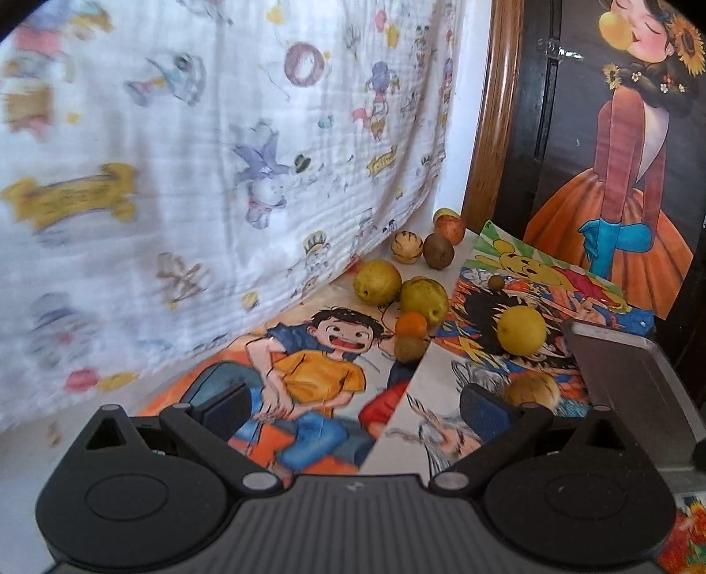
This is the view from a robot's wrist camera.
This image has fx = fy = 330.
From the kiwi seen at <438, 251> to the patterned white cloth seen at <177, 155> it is 0.421 meters.
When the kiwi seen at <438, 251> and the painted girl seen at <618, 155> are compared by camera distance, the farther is the painted girl.
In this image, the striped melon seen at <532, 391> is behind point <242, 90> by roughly 0.077 meters.
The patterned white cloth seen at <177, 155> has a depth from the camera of 0.142 meters.
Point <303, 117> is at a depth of 0.207 meters.
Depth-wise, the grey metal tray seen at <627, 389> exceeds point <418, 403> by 0.041 meters.
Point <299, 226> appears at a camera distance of 0.254 meters.
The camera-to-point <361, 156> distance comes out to 0.296 meters.
